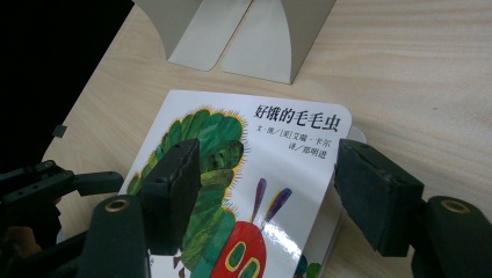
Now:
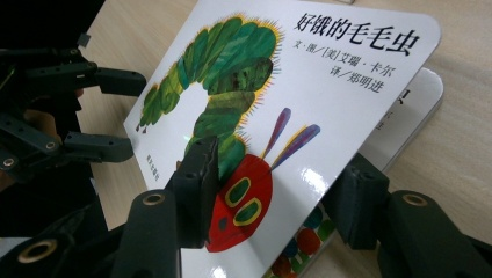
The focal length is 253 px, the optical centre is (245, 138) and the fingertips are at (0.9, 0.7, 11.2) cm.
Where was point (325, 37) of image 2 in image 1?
[279, 122]
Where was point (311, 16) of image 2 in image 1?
[265, 107]
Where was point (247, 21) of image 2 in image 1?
[214, 112]
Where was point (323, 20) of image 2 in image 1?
[274, 109]
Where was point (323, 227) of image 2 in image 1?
[309, 271]
